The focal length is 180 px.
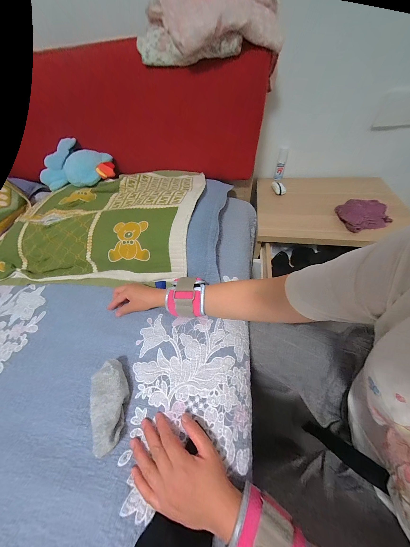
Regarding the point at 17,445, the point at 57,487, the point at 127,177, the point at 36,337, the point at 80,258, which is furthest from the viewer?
the point at 127,177

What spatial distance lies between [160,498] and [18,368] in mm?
369

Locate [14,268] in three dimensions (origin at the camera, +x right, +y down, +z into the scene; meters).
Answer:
(-0.541, -0.013, 0.504)

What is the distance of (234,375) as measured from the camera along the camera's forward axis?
33.7 centimetres

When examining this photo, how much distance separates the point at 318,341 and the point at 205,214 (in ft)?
1.384

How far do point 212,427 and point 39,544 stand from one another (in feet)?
0.839

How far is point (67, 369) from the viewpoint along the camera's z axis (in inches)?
13.94

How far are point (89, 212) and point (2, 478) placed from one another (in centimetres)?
53.8

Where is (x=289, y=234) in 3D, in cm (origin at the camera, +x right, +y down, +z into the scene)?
(27.4, -12.8, 57.4)

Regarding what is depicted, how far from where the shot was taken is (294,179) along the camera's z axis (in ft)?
2.473

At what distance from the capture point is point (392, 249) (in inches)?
7.19

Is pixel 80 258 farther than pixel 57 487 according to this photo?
Yes

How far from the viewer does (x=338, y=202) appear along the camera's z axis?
25.27 inches

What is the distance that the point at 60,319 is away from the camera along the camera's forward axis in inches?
16.68

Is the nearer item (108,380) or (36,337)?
(108,380)

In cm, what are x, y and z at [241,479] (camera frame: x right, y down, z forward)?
(5.6, 31.8, 27.4)

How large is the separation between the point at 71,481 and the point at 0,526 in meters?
0.095

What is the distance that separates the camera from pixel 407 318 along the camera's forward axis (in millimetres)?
180

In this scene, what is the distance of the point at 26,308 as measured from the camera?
44.7cm

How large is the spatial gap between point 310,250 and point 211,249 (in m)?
0.371

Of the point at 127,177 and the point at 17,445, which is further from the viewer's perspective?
the point at 127,177

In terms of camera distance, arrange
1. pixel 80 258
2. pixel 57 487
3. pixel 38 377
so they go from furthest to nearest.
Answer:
pixel 80 258 > pixel 38 377 > pixel 57 487

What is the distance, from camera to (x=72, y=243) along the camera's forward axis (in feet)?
1.573
